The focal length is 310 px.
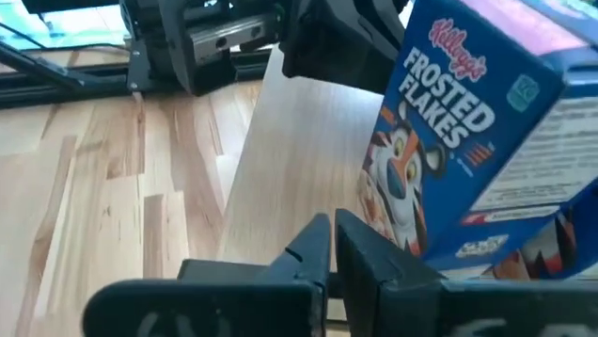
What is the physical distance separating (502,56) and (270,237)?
13.1 centimetres

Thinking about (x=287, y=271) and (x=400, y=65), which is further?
(x=400, y=65)

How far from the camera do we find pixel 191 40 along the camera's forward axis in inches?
5.30

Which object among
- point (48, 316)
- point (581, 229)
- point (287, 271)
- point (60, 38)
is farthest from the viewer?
point (60, 38)

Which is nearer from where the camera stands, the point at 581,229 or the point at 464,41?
the point at 464,41

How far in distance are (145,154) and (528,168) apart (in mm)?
418

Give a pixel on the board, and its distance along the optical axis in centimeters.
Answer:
(299,149), 21.8 centimeters

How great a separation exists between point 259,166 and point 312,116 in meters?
0.07

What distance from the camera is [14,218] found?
330mm

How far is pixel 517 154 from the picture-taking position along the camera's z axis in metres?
0.08

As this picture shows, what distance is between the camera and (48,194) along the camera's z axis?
35.4 cm

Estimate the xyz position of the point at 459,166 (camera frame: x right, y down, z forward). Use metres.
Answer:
(0.051, -0.001, 0.095)

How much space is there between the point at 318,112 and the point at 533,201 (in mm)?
174

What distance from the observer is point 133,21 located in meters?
0.42

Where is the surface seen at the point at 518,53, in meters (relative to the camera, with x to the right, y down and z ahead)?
(0.053, -0.028, 0.072)

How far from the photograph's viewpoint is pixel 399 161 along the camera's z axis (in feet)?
0.43

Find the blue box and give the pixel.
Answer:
(460,121)

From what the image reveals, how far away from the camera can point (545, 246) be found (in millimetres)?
129

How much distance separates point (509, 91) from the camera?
0.248 ft
